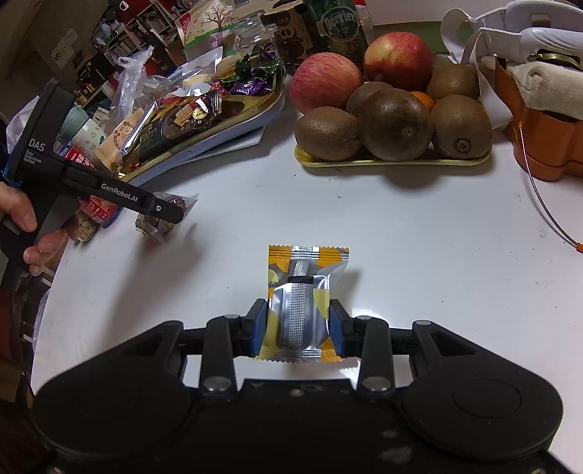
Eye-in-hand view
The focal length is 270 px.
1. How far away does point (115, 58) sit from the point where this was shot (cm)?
198.6 centimeters
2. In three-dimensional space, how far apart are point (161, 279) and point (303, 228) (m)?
0.167 meters
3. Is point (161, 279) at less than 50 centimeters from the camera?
Yes
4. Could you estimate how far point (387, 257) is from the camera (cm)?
18.9 centimeters
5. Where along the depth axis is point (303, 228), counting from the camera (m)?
0.231 meters
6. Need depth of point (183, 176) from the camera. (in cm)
36.0 centimeters
